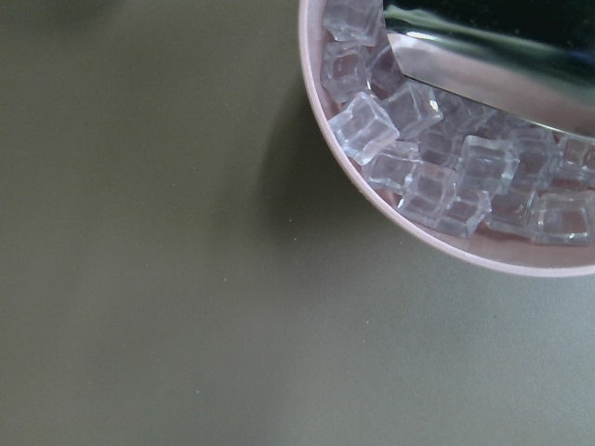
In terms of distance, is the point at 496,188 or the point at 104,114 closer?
the point at 496,188

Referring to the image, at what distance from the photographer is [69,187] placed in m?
0.27

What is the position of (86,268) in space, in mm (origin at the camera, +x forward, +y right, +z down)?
(263, -129, 28)

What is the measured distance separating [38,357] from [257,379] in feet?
0.44

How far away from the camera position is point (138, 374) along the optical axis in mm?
260

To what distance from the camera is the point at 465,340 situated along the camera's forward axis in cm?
26.5

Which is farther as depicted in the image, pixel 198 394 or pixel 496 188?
pixel 198 394

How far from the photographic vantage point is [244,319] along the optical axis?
263mm

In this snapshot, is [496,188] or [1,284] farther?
[1,284]

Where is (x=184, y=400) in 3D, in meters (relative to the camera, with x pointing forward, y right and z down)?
(0.260, -0.069, 0.108)

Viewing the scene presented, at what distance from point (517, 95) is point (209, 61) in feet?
0.59

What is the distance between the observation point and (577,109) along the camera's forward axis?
7.18 inches

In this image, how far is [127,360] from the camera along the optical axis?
0.854 feet

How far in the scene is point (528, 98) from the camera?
0.614 feet

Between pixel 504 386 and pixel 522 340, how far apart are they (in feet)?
0.10

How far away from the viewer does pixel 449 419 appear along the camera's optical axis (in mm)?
262

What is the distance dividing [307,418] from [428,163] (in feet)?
0.55

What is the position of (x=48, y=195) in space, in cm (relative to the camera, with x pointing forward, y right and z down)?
(26.5, -15.4, -1.6)

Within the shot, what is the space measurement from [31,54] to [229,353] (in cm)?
22.5

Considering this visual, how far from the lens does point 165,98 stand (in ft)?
0.88

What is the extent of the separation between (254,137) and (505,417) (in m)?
0.23
